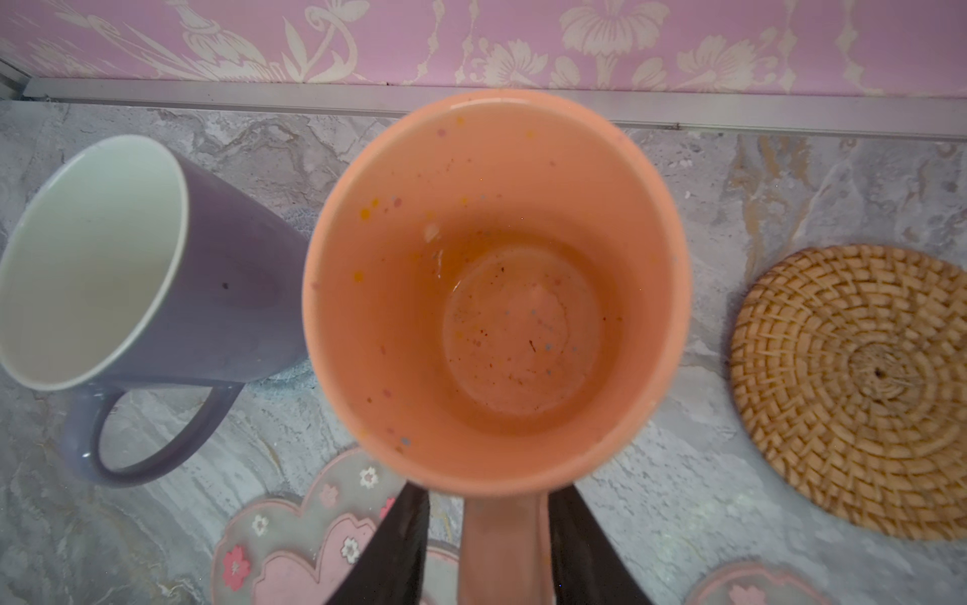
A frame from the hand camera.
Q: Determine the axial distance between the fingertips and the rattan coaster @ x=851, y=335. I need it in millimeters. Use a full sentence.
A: Ignoring sideways offset, the rattan coaster @ x=851, y=335 is ahead of the fingertips along the approach axis by 56 mm.
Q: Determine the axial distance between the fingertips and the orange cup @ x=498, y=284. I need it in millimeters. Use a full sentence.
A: Ignoring sideways offset, the orange cup @ x=498, y=284 is ahead of the fingertips along the approach axis by 92 mm.
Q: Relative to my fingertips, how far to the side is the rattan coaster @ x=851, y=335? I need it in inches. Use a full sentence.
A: The lateral offset of the rattan coaster @ x=851, y=335 from the gripper fingertips is 6 in right.
